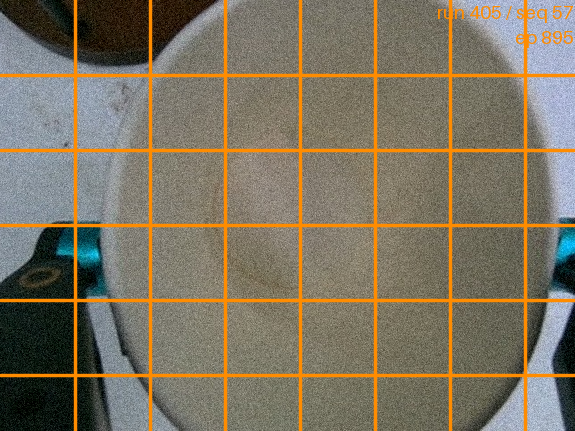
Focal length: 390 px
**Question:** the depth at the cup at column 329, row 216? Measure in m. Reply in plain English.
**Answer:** I'd estimate 0.108 m.

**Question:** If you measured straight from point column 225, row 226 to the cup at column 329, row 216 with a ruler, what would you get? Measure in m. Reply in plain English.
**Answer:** Close to 0.029 m.

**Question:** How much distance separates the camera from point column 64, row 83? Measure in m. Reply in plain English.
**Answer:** The depth is 0.154 m.

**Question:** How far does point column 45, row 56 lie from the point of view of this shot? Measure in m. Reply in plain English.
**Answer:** Estimated at 0.154 m.

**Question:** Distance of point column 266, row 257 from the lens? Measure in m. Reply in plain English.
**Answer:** Somewhere near 0.107 m.

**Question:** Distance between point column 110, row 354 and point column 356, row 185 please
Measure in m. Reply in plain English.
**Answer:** It comes to 0.115 m.

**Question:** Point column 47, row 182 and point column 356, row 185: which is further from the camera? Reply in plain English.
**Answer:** Point column 47, row 182 lies farther out.

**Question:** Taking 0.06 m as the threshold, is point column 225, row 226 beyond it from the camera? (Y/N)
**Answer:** Y

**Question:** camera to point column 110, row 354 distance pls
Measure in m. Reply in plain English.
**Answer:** 0.148 m.

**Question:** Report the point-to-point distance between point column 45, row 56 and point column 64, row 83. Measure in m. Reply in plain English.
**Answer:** Around 0.013 m.

